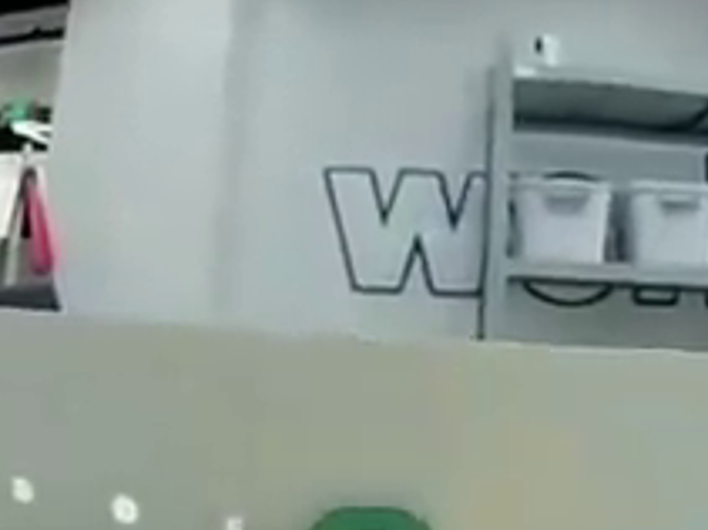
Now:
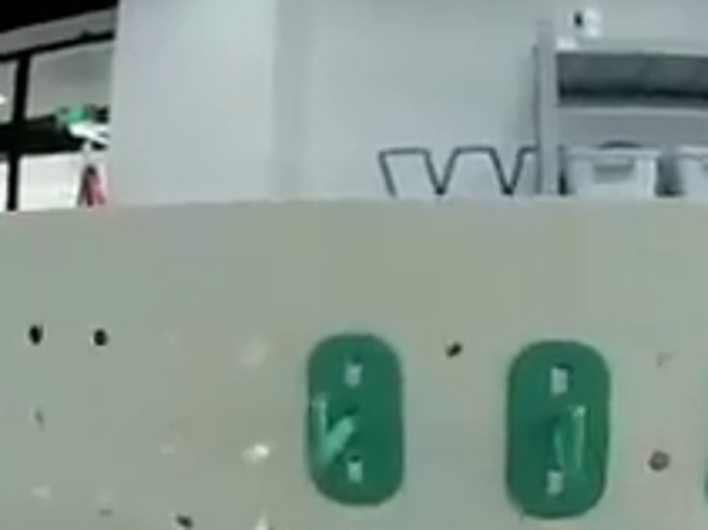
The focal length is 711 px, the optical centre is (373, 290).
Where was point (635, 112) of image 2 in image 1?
[589, 142]
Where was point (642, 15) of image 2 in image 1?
[603, 44]
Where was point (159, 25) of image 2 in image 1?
[109, 26]
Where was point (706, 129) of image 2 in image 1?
[659, 162]
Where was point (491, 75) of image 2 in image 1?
[443, 96]
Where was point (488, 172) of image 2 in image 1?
[434, 197]
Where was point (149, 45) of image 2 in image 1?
[98, 47]
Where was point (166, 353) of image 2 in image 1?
[114, 520]
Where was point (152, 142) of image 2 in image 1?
[95, 150]
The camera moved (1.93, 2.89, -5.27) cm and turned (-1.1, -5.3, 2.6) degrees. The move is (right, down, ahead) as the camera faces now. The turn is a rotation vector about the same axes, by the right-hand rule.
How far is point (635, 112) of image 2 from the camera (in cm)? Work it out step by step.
Match in image 1: (589, 142)
Lens distortion: too large to triangulate
Depth ≈ 243.5 cm
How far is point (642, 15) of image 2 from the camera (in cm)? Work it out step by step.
Match in image 1: (603, 44)
Lens distortion: too large to triangulate
Depth ≈ 245.9 cm
